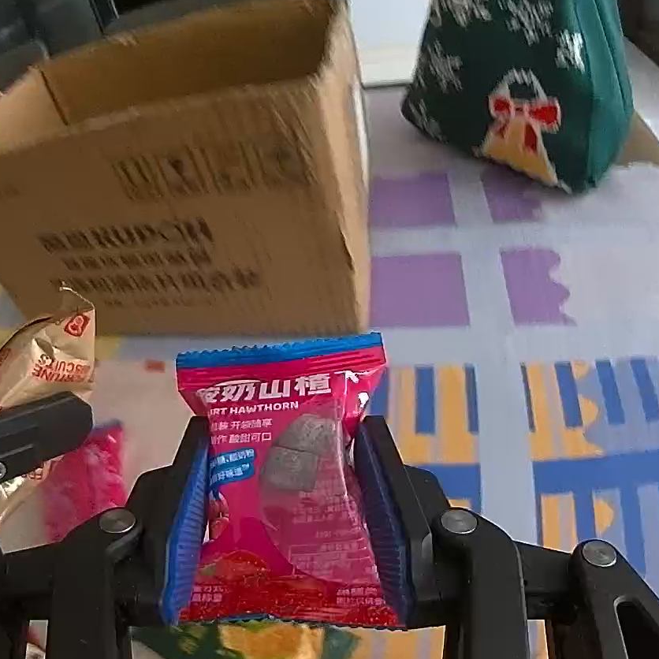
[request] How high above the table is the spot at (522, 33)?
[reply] 11.8 cm
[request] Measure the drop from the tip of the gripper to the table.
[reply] 9.9 cm
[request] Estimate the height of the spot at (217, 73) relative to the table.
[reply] 11.2 cm
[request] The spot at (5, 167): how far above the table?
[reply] 14.3 cm
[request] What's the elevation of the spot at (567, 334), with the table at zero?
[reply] 0.0 cm
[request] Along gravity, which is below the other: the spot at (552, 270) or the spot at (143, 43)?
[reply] the spot at (552, 270)
